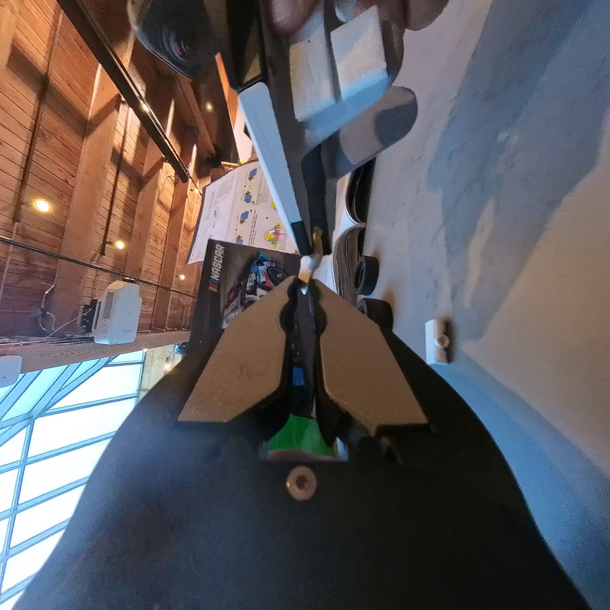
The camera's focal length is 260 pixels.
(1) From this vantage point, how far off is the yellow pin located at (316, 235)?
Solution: 13 centimeters.
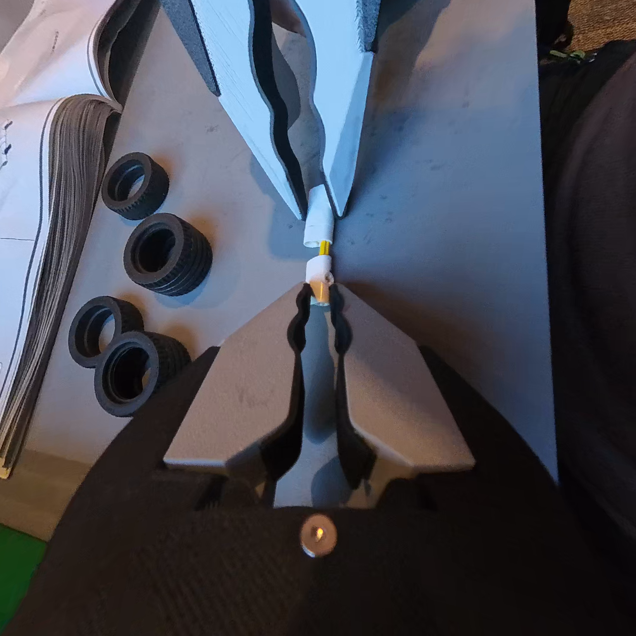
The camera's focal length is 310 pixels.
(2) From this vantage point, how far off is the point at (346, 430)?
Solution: 7 centimeters.
